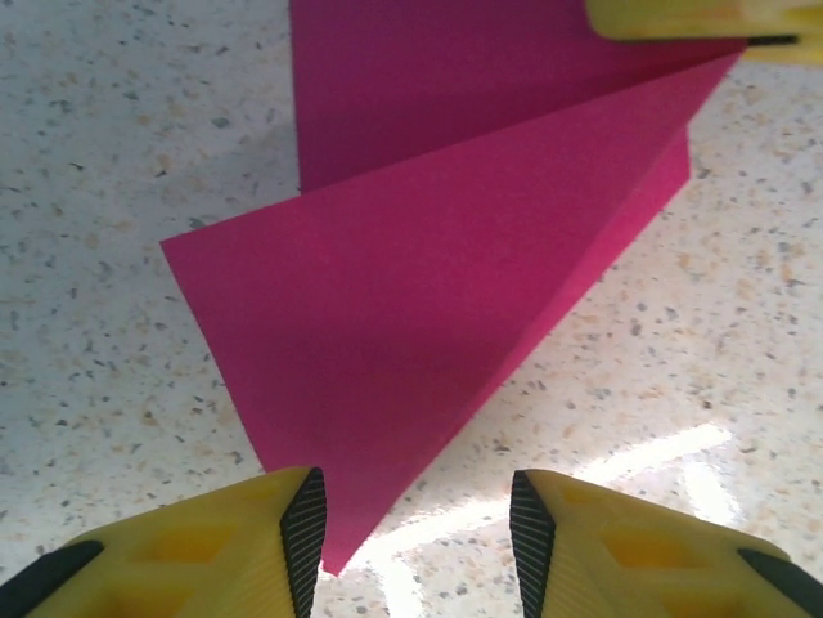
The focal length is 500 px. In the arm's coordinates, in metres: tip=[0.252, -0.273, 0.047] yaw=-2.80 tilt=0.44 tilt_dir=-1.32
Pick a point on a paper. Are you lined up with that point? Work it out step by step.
Paper: at (367, 305)
Going straight down, the gripper lands at: (413, 437)
Offset right in the picture ≈ -0.012 m
Offset up in the picture ≈ 0.034 m
Picture right, in the arm's axes = (cos(yaw), sin(yaw)) = (cos(-2.80), sin(-2.80)) = (-0.942, -0.335)
Picture up, in the arm's axes = (-sin(yaw), cos(yaw)) = (0.335, -0.942)
Move = offset right × picture right + offset up × picture up = -0.012 × (-0.942, -0.335) + 0.034 × (0.335, -0.942) = (0.023, -0.028) m
Goal = tip + move = (0.252, -0.273) + (0.023, -0.028) = (0.275, -0.301) m
Distance to move = √(0.023² + (-0.028)²) = 0.036 m
Lined up (within 0.02 m)? 0.036 ≥ 0.02, so no
